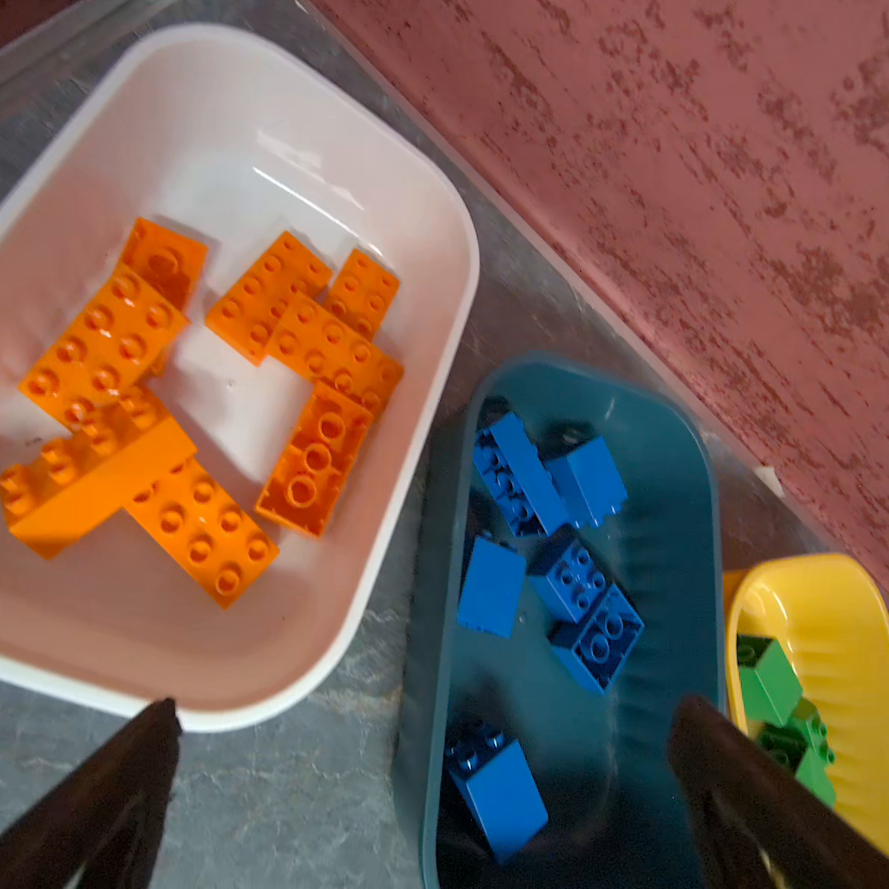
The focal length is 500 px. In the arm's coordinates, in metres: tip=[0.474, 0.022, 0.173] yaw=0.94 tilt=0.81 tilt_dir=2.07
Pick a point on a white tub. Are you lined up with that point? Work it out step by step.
White tub: pixel (215, 140)
Spot straight below the gripper: (306, 657)
Offset right in the image ≈ -0.050 m
Offset up in the image ≈ 0.226 m
Image right, in the arm's axes = (cos(yaw), sin(yaw)) = (cos(0.94), sin(0.94)) = (0.590, 0.808)
Image up, in the arm's axes = (-sin(yaw), cos(yaw)) = (-0.808, 0.590)
Move = offset right × image right + offset up × image up = -0.050 × (0.590, 0.808) + 0.226 × (-0.808, 0.590) = (-0.212, 0.093) m
Target = tip + move = (0.474, 0.022) + (-0.212, 0.093) = (0.262, 0.115) m
Distance to move = √((-0.212)² + 0.093²) = 0.232 m
Lined up (within 0.02 m)? 0.232 ≥ 0.02, so no
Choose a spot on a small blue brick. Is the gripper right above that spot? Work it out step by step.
Small blue brick: pixel (590, 486)
Spot straight below the gripper: (306, 657)
Offset right in the image ≈ 0.163 m
Offset up in the image ≈ 0.073 m
Image right, in the arm's axes = (cos(yaw), sin(yaw)) = (cos(0.94), sin(0.94)) = (0.590, 0.808)
Image up, in the arm's axes = (-sin(yaw), cos(yaw)) = (-0.808, 0.590)
Move = offset right × image right + offset up × image up = 0.163 × (0.590, 0.808) + 0.073 × (-0.808, 0.590) = (0.037, 0.175) m
Target = tip + move = (0.474, 0.022) + (0.037, 0.175) = (0.511, 0.197) m
Distance to move = √(0.037² + 0.175²) = 0.179 m
Lined up (within 0.02 m)? 0.179 ≥ 0.02, so no
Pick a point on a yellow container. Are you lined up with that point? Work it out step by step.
Yellow container: pixel (807, 600)
Spot straight below the gripper: (306, 657)
Offset right in the image ≈ 0.367 m
Offset up in the image ≈ 0.009 m
Image right, in the arm's axes = (cos(yaw), sin(yaw)) = (cos(0.94), sin(0.94)) = (0.590, 0.808)
Image up, in the arm's axes = (-sin(yaw), cos(yaw)) = (-0.808, 0.590)
Move = offset right × image right + offset up × image up = 0.367 × (0.590, 0.808) + 0.009 × (-0.808, 0.590) = (0.209, 0.302) m
Target = tip + move = (0.474, 0.022) + (0.209, 0.302) = (0.683, 0.324) m
Distance to move = √(0.209² + 0.302²) = 0.367 m
Lined up (within 0.02 m)? 0.367 ≥ 0.02, so no
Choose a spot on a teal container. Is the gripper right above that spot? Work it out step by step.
Teal container: pixel (615, 838)
Spot straight below the gripper: (306, 657)
Offset right in the image ≈ 0.182 m
Offset up in the image ≈ -0.104 m
Image right, in the arm's axes = (cos(yaw), sin(yaw)) = (cos(0.94), sin(0.94)) = (0.590, 0.808)
Image up, in the arm's axes = (-sin(yaw), cos(yaw)) = (-0.808, 0.590)
Move = offset right × image right + offset up × image up = 0.182 × (0.590, 0.808) + (-0.104) × (-0.808, 0.590) = (0.191, 0.086) m
Target = tip + move = (0.474, 0.022) + (0.191, 0.086) = (0.665, 0.108) m
Distance to move = √(0.191² + 0.086²) = 0.209 m
Lined up (within 0.02 m)? 0.209 ≥ 0.02, so no
